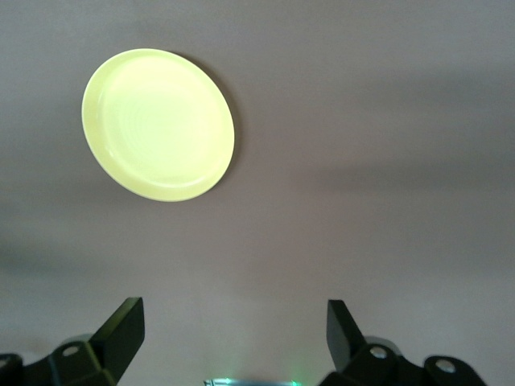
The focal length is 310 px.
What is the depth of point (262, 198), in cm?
42.0
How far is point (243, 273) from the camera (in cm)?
48.1
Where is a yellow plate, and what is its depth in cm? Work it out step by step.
Location: (158, 121)
Endpoints: (100, 67), (216, 183)
Size in the image = sqrt((216 - 100)^2 + (183 - 67)^2) = 164 px
Actual size ≈ 18.8 cm
Depth = focal length * actual size / size in the image = 310 * 18.8 / 164 = 35.5 cm
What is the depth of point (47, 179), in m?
0.435
